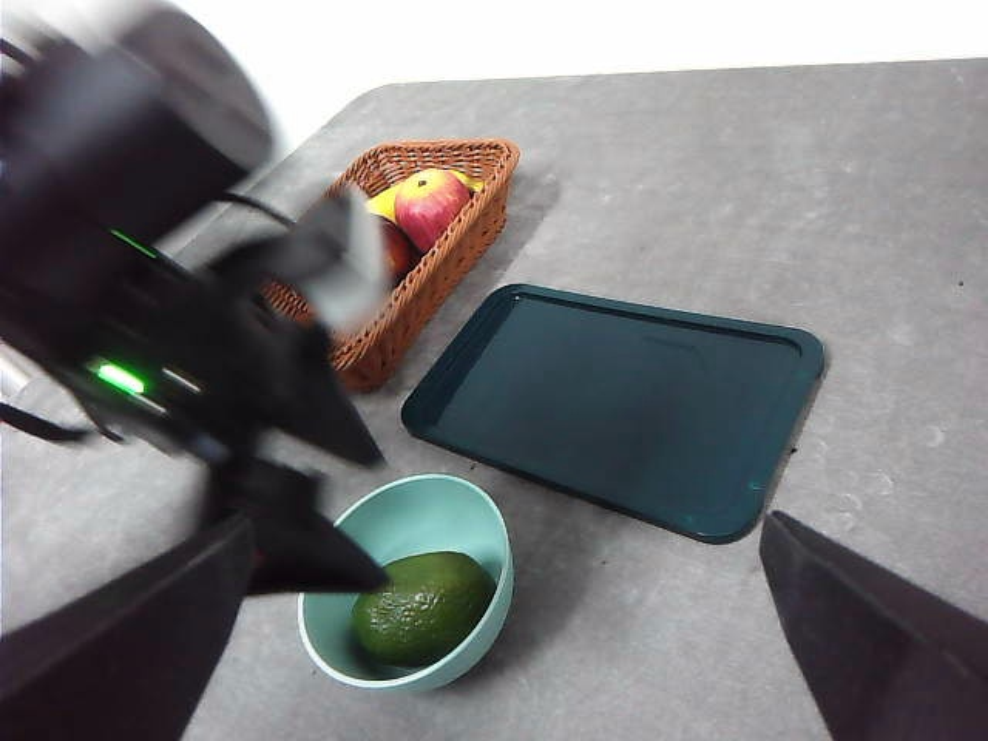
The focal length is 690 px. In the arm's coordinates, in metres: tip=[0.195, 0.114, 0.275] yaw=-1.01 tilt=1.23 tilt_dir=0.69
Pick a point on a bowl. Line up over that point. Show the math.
Bowl: at (423, 513)
Where the gripper would land: below the picture
Error right in the picture: about -0.130 m
Error up in the picture: about 0.182 m
Picture right, in the arm's axes = (cos(yaw), sin(yaw)) = (cos(-1.01), sin(-1.01)) = (0.532, -0.847)
Picture up, in the arm's axes = (-sin(yaw), cos(yaw)) = (0.847, 0.532)
Move = error right * picture right + error up * picture up = -0.130 * (0.532, -0.847) + 0.182 * (0.847, 0.532) = (0.085, 0.207) m
Goal = tip + move = (0.195, 0.114) + (0.085, 0.207) = (0.280, 0.321) m
Length of the move = sqrt(0.085^2 + 0.207^2) = 0.224 m
Already lined up (within 0.02 m)? 0.224 >= 0.02, so no
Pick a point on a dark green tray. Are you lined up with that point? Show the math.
Dark green tray: at (653, 412)
Where the gripper would land: below the picture
Error right in the picture: about 0.014 m
Error up in the picture: about 0.246 m
Picture right, in the arm's axes = (cos(yaw), sin(yaw)) = (cos(-1.01), sin(-1.01)) = (0.532, -0.847)
Picture up, in the arm's axes = (-sin(yaw), cos(yaw)) = (0.847, 0.532)
Move = error right * picture right + error up * picture up = 0.014 * (0.532, -0.847) + 0.246 * (0.847, 0.532) = (0.216, 0.119) m
Goal = tip + move = (0.195, 0.114) + (0.216, 0.119) = (0.411, 0.233) m
Length of the move = sqrt(0.216^2 + 0.119^2) = 0.247 m
Lined up (within 0.02 m)? 0.247 >= 0.02, so no
